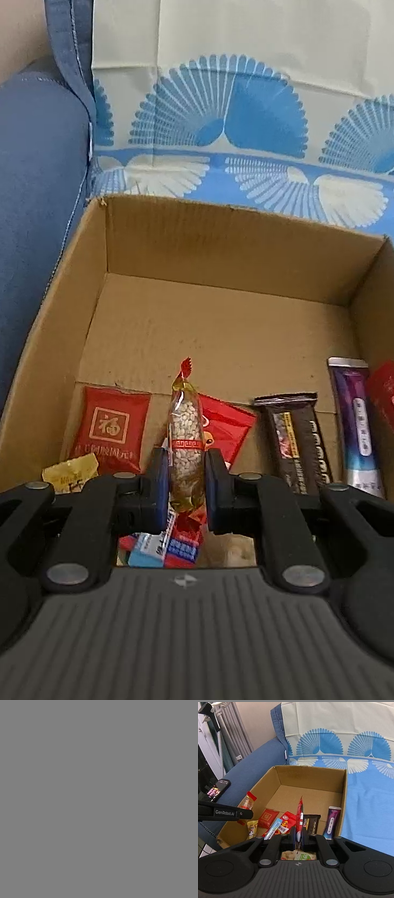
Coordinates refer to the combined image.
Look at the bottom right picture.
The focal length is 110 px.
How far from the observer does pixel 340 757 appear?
57.1cm

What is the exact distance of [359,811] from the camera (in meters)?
0.343

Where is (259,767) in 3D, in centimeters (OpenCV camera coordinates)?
(-15.7, -14.1, 45.4)

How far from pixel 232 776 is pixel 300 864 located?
442 mm

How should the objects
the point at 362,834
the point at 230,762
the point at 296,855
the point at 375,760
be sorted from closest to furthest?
the point at 296,855 < the point at 362,834 < the point at 375,760 < the point at 230,762

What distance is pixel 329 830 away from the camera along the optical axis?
0.282 metres

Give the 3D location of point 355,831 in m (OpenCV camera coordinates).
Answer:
(0.183, 0.097, 0.301)

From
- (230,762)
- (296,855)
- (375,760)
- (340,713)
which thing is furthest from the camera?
(230,762)

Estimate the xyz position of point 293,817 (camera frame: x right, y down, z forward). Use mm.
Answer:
(-7, 55, 350)

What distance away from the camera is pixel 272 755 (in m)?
0.530

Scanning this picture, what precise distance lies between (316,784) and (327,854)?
35.8 cm

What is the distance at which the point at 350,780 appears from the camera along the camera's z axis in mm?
458

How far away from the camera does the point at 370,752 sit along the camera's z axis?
18.85 inches

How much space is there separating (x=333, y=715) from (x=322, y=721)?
74mm

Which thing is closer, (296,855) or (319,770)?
(296,855)

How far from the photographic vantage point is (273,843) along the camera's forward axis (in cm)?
8.0

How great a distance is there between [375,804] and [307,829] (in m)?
0.271

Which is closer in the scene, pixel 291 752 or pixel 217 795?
pixel 217 795

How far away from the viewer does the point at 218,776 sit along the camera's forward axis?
3.043 ft

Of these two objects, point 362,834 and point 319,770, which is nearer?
point 362,834

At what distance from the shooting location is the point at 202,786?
3.343ft

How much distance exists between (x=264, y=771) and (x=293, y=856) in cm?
36.2

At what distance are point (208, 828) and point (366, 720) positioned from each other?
31.69 inches
